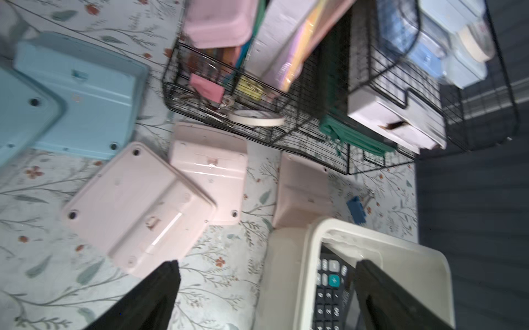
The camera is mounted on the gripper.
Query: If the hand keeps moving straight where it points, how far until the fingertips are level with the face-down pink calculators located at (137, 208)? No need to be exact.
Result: The face-down pink calculators located at (137, 208): 12cm.
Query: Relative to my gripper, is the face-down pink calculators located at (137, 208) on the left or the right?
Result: Left!
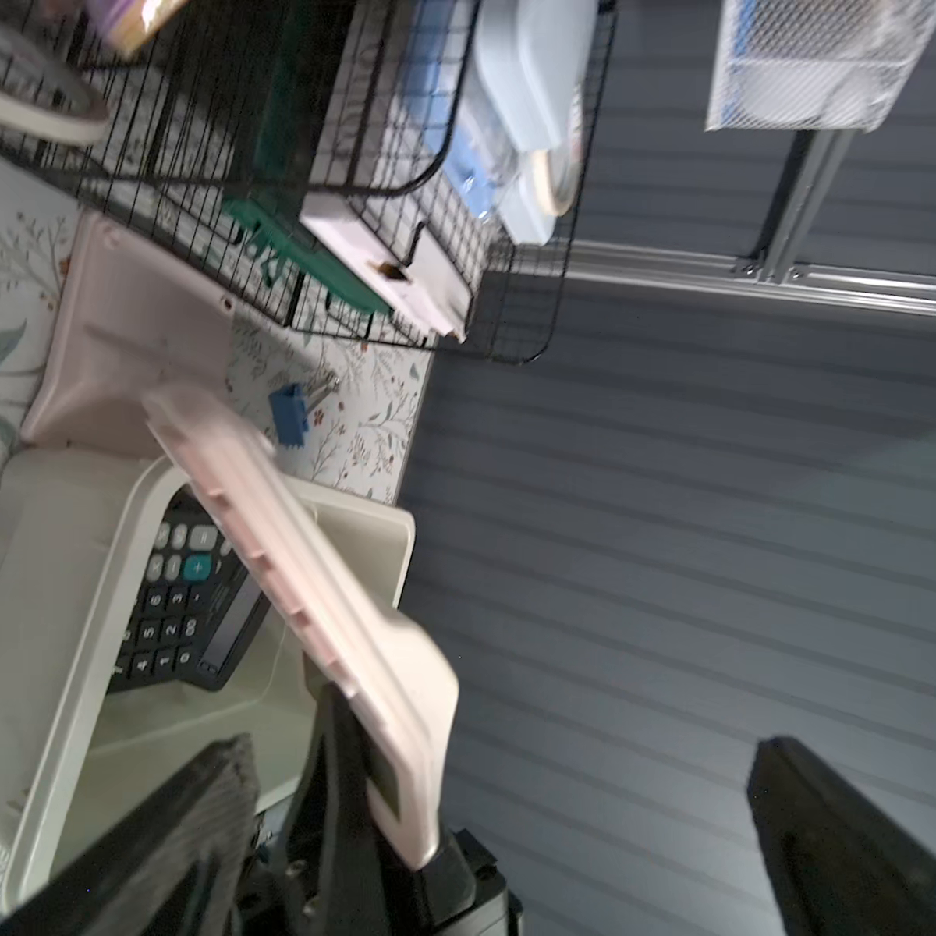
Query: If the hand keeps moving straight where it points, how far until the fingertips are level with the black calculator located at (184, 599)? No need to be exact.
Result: The black calculator located at (184, 599): 25cm.
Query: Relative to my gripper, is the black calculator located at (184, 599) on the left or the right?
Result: Left!
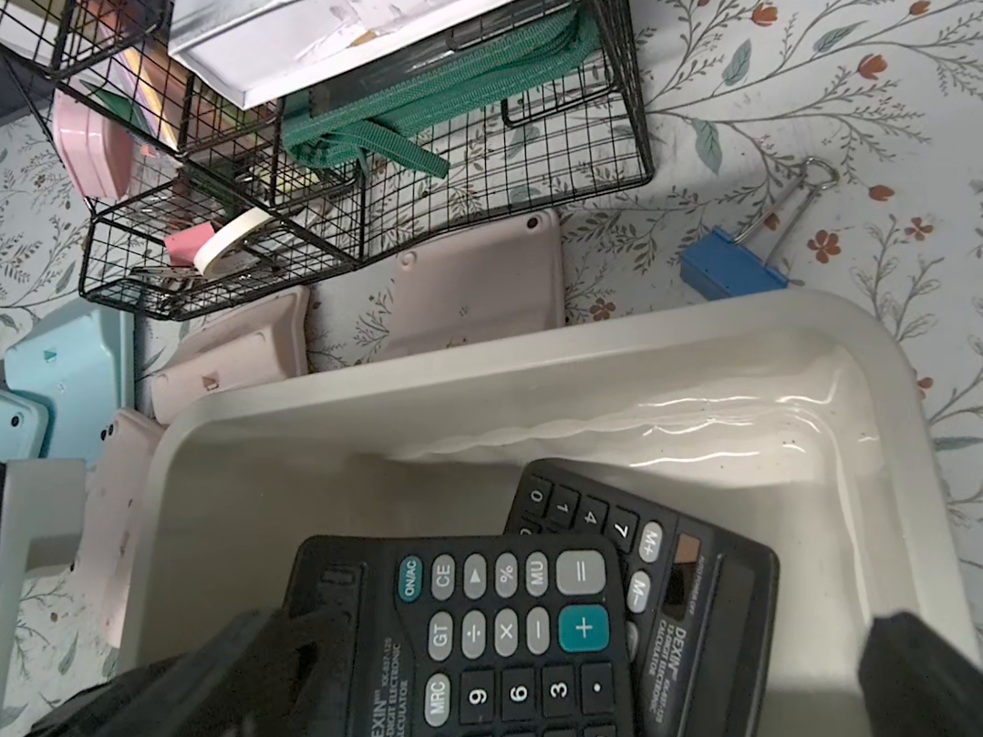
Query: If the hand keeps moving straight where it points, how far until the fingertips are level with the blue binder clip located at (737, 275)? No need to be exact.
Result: The blue binder clip located at (737, 275): 24cm.
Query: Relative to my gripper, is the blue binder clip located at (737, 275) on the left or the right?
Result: Right!
